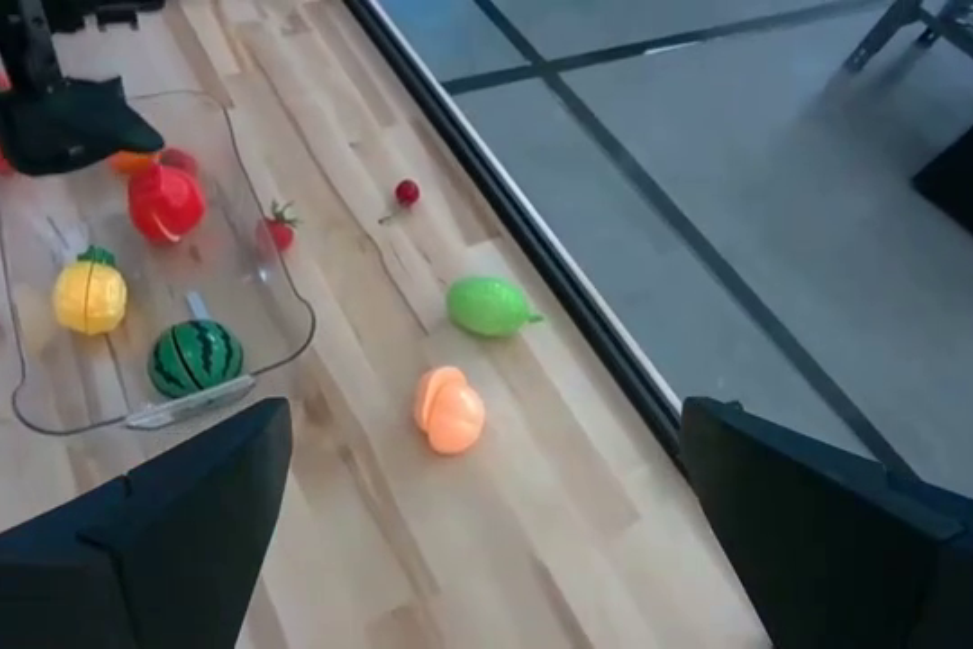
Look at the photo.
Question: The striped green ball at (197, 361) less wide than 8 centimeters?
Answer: yes

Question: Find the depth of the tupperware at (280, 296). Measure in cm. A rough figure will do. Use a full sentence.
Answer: From the viewpoint of this photo, the tupperware at (280, 296) is 49 centimeters away.

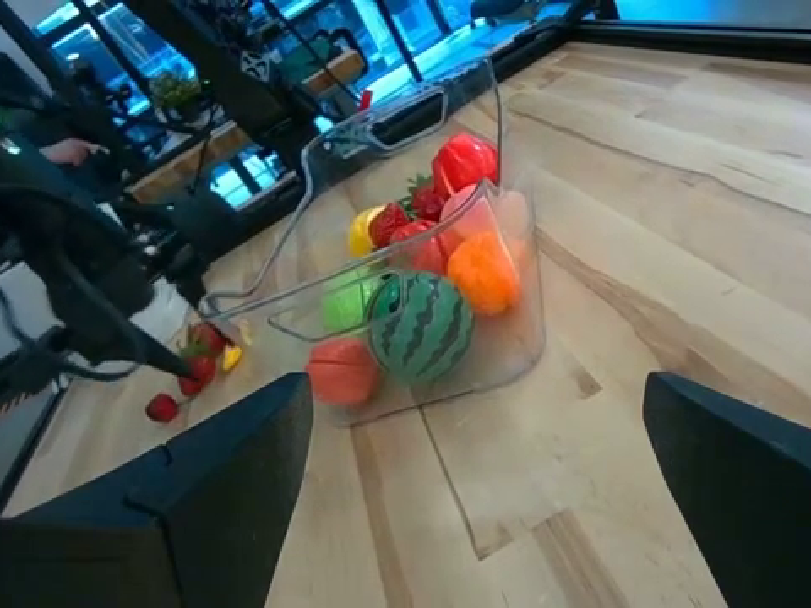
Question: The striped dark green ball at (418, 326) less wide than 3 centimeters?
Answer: no

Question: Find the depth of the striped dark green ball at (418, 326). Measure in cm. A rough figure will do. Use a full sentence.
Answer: From the viewpoint of this photo, the striped dark green ball at (418, 326) is 29 centimeters away.

